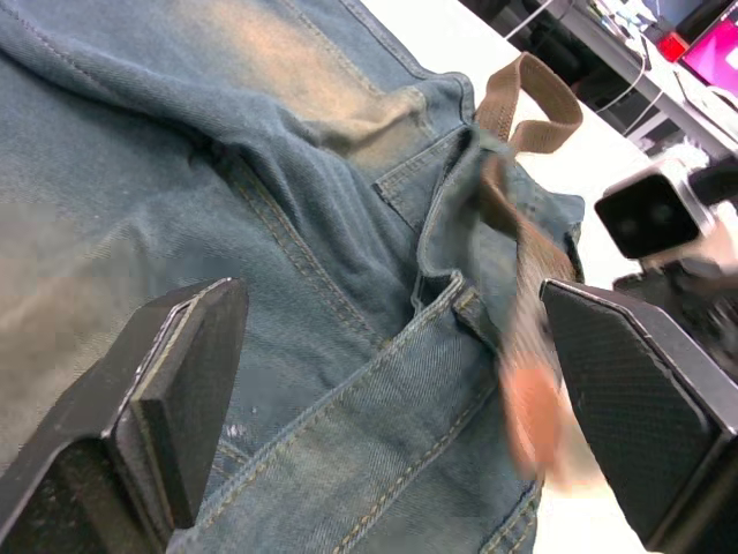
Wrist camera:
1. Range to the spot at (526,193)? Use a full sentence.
Measured from the camera, the spot at (526,193) is 312 millimeters away.
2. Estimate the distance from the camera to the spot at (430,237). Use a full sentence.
The spot at (430,237) is at a depth of 243 millimeters.
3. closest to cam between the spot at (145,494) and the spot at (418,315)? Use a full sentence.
From the camera's viewpoint, the closer of the spot at (145,494) and the spot at (418,315) is the spot at (145,494).
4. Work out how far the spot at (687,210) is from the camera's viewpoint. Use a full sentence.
The depth of the spot at (687,210) is 197 millimeters.
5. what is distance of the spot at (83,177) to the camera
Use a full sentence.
Seen from the camera, the spot at (83,177) lies at a depth of 175 millimeters.
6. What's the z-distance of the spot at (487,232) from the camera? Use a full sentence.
From the viewpoint of this photo, the spot at (487,232) is 282 millimeters away.
